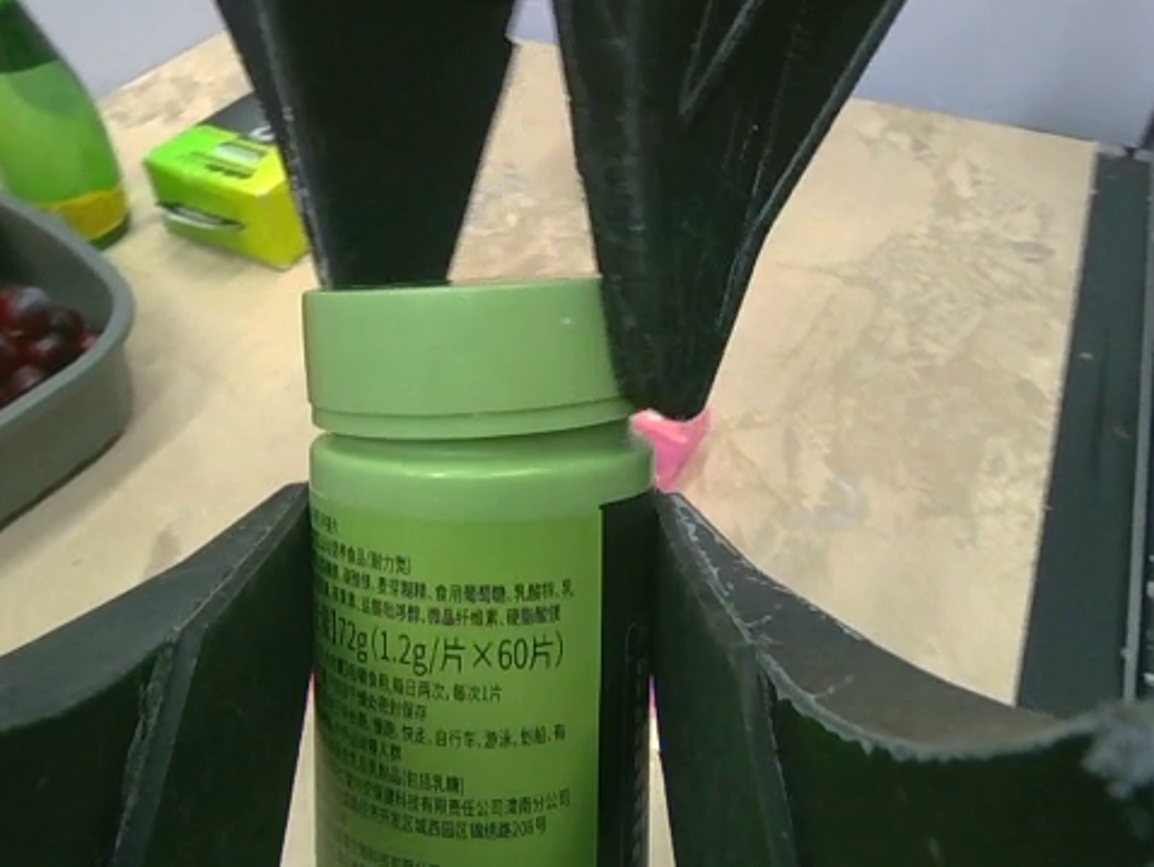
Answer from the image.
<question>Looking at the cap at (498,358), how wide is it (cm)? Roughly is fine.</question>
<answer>Probably around 2 cm.</answer>
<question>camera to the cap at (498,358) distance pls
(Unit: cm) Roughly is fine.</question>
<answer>Roughly 11 cm.</answer>
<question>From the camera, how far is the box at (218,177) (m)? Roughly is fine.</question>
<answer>That's 0.54 m.</answer>
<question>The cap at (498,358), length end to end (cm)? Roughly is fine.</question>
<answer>Approximately 4 cm.</answer>
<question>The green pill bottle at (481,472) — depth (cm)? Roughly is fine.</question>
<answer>Estimated at 11 cm.</answer>
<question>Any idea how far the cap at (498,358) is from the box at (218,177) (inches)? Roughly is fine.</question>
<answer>About 19 in.</answer>
